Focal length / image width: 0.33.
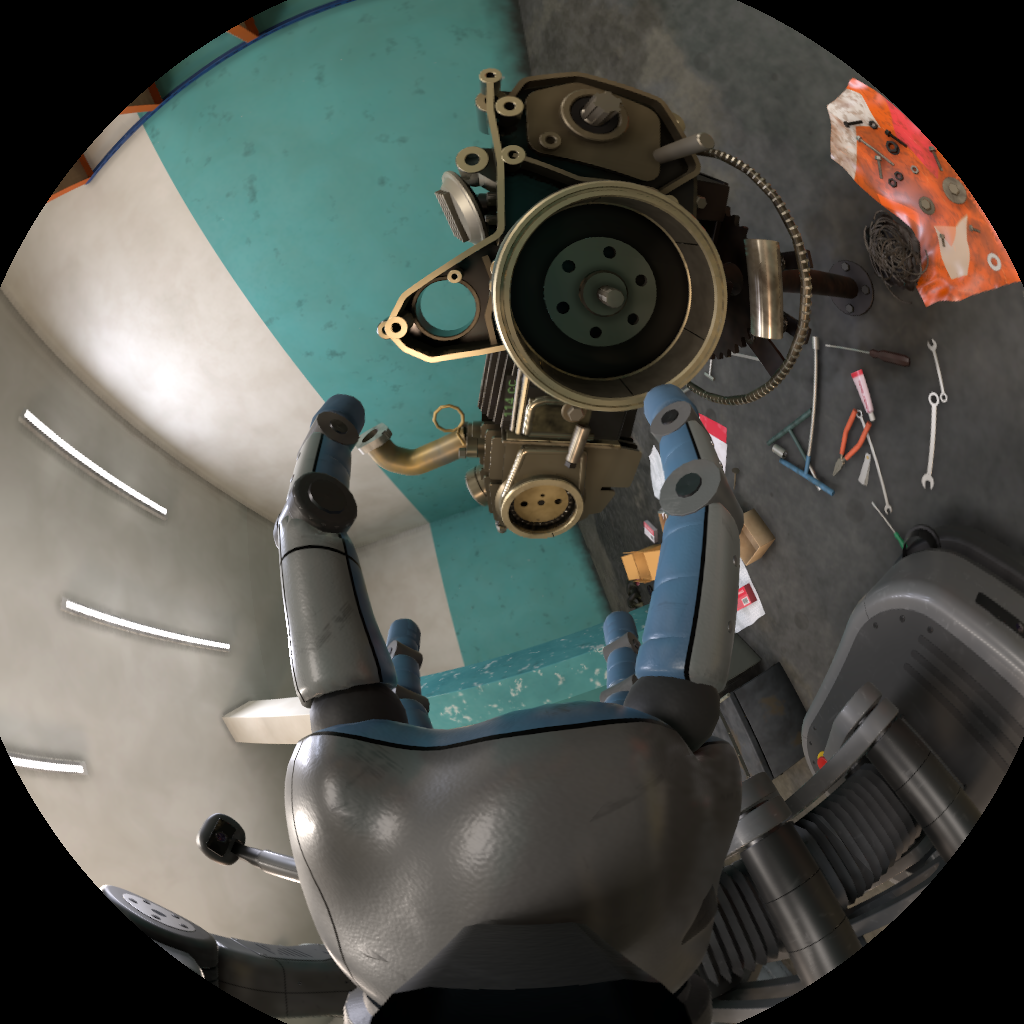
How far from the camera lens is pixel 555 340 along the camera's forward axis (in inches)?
6.55

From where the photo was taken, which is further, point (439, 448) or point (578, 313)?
point (439, 448)

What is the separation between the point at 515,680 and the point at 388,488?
6.647 feet

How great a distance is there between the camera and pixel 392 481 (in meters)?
2.668

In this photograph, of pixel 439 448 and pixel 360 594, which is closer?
pixel 360 594

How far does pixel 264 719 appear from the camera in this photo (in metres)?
1.248

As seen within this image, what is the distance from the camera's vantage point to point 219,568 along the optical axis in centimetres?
174.4

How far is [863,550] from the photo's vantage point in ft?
1.249

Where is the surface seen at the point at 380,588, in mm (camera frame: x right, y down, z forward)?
(-1374, 799, 3280)

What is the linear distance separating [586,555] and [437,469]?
159.4 centimetres

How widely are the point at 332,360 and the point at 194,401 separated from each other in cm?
93.3

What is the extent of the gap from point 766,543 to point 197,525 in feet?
9.743

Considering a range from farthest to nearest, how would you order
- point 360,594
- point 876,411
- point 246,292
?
point 246,292
point 876,411
point 360,594

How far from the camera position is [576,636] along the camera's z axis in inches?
58.78

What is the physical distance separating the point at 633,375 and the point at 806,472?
605mm

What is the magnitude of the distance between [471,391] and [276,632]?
7.874 feet

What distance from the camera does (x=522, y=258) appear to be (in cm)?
13.3

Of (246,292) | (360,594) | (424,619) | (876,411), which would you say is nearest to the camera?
(360,594)

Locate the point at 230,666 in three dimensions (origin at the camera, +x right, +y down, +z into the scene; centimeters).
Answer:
(-187.7, 103.0, 152.3)

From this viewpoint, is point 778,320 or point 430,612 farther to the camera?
point 430,612

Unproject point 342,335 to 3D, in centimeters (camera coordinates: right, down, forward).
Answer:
(-86.8, -90.4, 141.2)

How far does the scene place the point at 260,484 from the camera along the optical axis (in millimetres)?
2094

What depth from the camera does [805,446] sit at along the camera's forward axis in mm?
487
